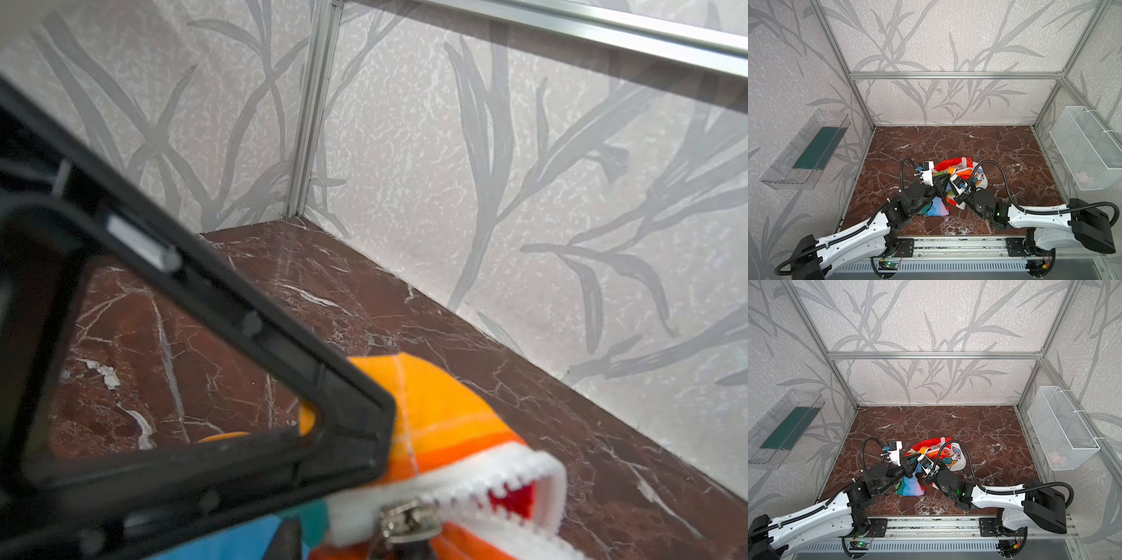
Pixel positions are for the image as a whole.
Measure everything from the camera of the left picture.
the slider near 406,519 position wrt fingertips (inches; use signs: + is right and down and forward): (0.5, -0.8, -0.4)
